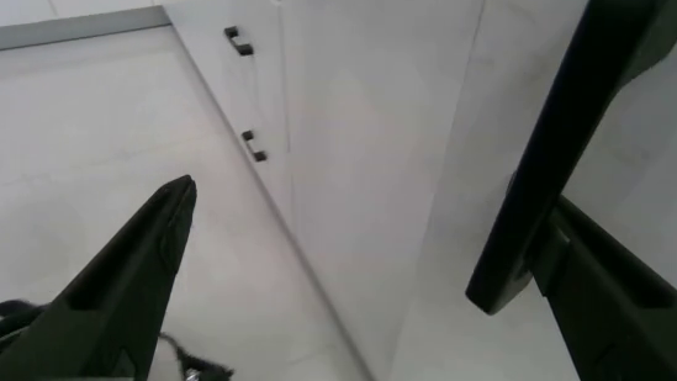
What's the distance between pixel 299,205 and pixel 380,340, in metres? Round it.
0.26
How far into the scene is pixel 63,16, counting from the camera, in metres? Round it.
1.54
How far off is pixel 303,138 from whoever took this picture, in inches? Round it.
20
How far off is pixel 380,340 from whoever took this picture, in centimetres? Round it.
46
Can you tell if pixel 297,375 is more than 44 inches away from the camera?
nope
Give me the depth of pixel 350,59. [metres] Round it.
0.34
